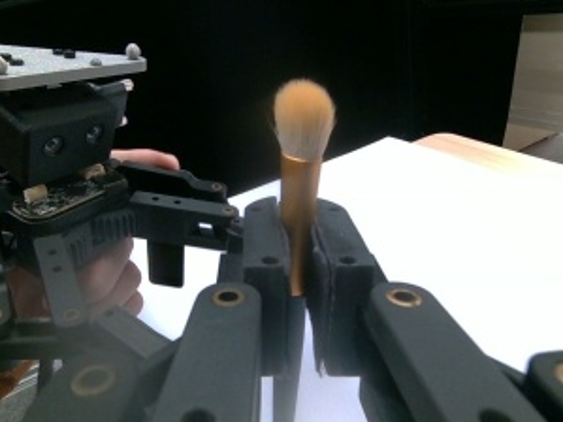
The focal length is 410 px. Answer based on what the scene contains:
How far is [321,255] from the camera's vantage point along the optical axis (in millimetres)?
84

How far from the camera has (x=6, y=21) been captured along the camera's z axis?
2.951ft

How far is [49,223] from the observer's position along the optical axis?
0.15 m

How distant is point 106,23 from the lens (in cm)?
96.8

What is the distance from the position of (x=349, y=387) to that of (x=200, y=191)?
170 mm

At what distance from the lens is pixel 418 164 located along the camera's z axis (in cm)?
53.1

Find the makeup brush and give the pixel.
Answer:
(300, 170)

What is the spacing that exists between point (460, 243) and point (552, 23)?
136.4cm

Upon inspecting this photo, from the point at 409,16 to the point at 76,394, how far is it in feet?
4.55

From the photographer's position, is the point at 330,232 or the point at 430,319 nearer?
the point at 430,319

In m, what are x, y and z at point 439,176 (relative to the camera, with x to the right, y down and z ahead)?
(0.187, -0.042, 0.498)

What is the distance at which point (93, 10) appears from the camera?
950 mm

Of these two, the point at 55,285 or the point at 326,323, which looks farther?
the point at 55,285

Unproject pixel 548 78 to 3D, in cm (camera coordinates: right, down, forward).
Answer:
(90.4, -45.1, 143.5)

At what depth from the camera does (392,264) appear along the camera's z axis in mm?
374

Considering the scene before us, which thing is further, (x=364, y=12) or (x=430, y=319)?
(x=364, y=12)

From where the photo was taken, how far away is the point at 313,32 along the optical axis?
1181mm

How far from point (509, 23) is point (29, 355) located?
1324 millimetres
